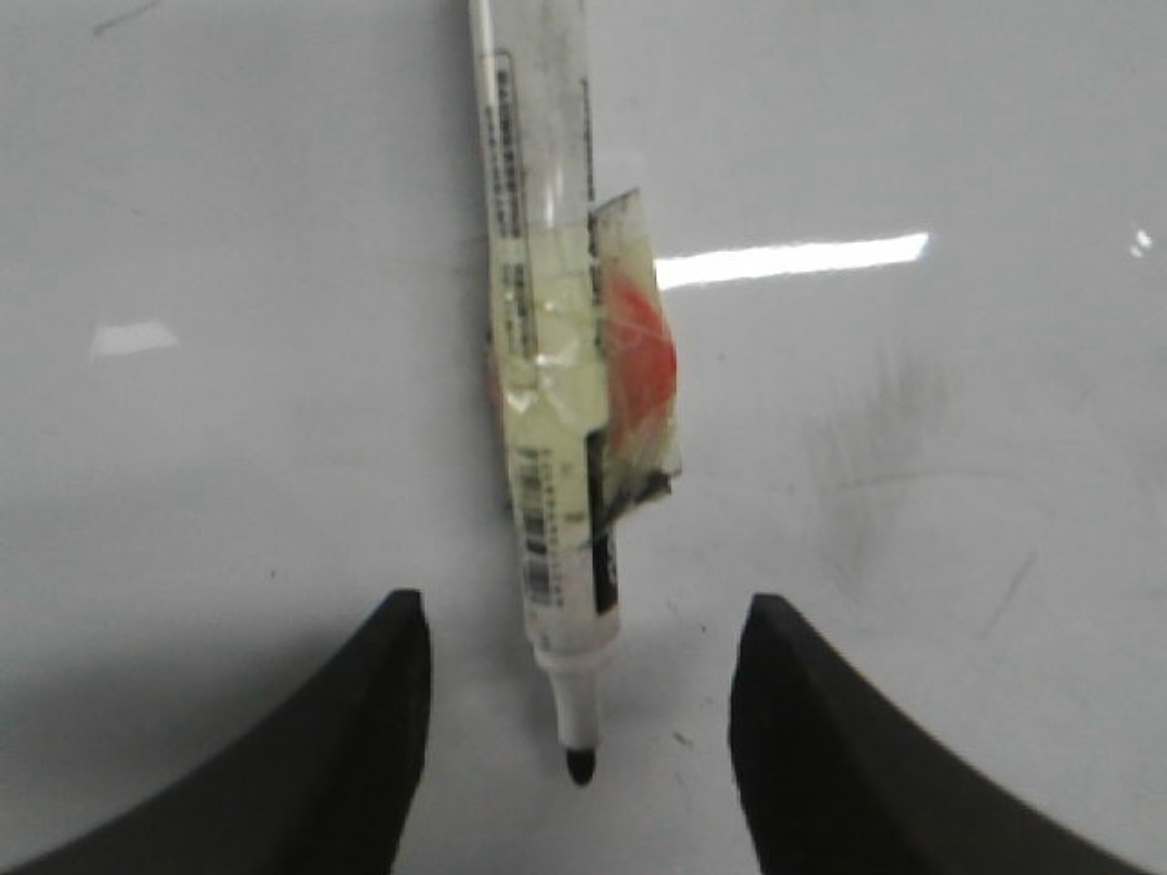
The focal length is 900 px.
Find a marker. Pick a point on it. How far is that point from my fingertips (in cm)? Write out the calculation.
Where the fingertips would meet: at (581, 656), depth ≈ 11.6 cm
Marker: at (529, 41), depth ≈ 11.3 cm
Forward = object depth - fingertip depth = 11.3 - 11.6 = -0.3 cm
Right of the fingertips ≈ -0.6 cm
Down from the fingertips ≈ -7.8 cm
Total distance = √(forward² + right² + down²) = √((-0.3)² + (-0.6)² + (-7.8)²) = 7.8 cm
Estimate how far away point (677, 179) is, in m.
0.14
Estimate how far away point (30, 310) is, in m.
0.15
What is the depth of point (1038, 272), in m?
0.15
